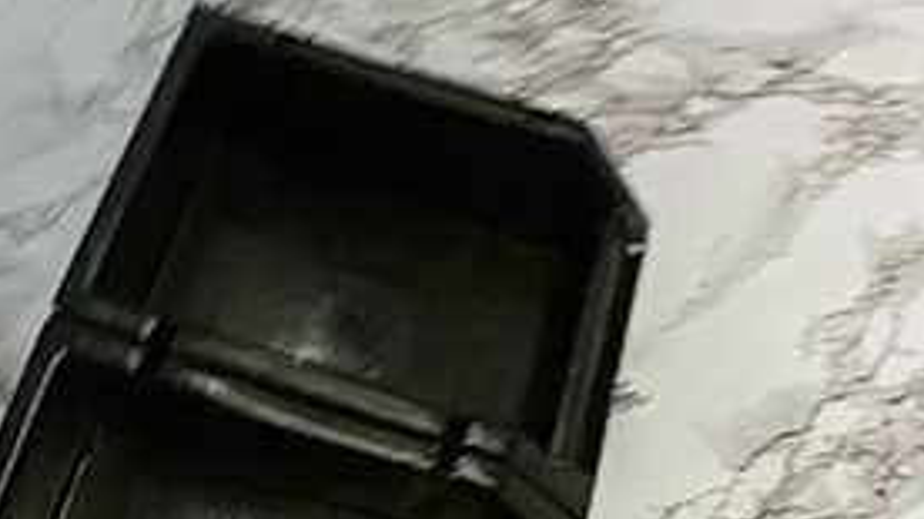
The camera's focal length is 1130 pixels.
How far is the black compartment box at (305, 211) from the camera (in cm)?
38.5
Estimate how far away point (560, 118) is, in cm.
37.1
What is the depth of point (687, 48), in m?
0.489
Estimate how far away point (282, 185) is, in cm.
43.8
